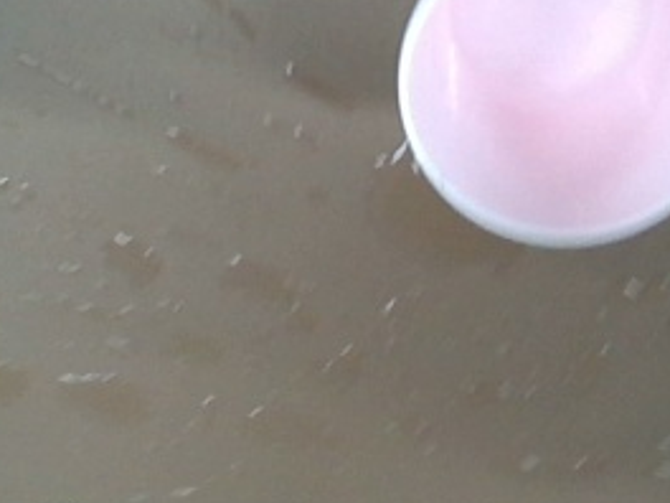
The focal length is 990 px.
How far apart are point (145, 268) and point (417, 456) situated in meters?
0.122

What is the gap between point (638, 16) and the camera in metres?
0.272

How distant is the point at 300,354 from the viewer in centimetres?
35.6

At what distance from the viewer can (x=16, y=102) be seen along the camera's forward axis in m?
0.321

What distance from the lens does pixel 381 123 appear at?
311mm

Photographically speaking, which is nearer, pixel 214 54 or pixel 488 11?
pixel 488 11

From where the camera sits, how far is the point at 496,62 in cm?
28.9

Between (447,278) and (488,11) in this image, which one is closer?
(488,11)

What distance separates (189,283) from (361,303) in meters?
0.060

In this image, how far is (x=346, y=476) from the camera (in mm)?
381

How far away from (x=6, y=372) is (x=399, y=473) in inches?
5.87

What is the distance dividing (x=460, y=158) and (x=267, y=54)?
3.52 inches

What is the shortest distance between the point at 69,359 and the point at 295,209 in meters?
0.105

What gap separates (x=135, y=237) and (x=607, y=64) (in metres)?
0.166

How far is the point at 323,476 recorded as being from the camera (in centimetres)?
38.2

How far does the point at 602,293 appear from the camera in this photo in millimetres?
332

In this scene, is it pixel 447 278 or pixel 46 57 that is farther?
pixel 447 278

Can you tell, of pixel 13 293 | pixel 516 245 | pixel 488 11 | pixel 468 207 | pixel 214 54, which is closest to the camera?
pixel 468 207

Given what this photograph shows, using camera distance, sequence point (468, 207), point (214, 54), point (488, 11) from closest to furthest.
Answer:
point (468, 207)
point (488, 11)
point (214, 54)

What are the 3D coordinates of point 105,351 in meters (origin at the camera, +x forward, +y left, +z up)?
(0.365, 0.081, -0.035)

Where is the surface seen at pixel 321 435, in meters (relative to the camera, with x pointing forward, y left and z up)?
(0.373, 0.004, -0.068)

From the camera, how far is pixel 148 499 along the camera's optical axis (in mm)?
397

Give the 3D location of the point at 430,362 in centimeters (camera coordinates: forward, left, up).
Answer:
(35.2, -3.5, -3.9)
